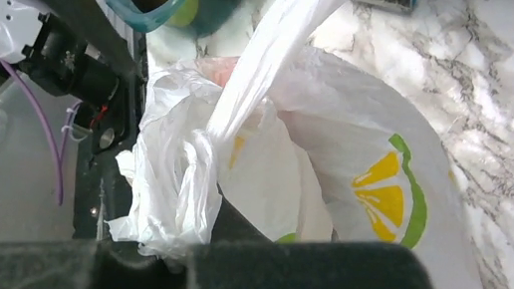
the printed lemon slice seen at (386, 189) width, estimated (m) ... 0.030
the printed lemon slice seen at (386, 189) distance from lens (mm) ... 201
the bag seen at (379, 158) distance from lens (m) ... 0.207
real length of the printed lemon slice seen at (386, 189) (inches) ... 1.7
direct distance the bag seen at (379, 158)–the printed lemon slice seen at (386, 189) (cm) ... 1.7
